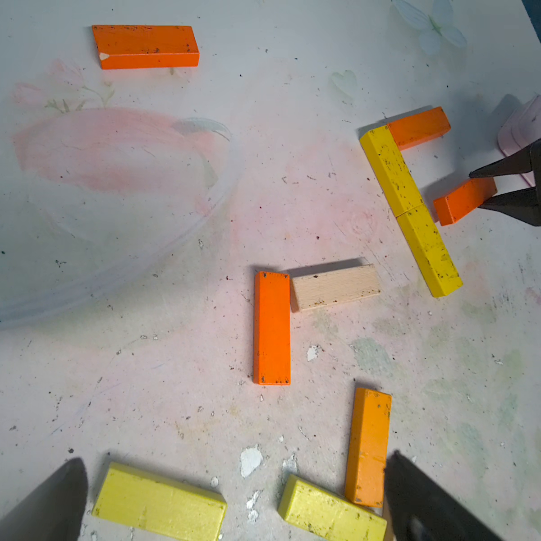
Input: What is the longest measurement of the orange block at 129,46? Spell it out.
Output: eighty-six millimetres
Input: Which is the more faraway one, the yellow block at 156,504 or the orange block at 129,46?
Output: the orange block
Input: how far away is the orange wooden plank at 456,205 from the camera in this shot
Spell it out.
Output: three hundred seventeen millimetres
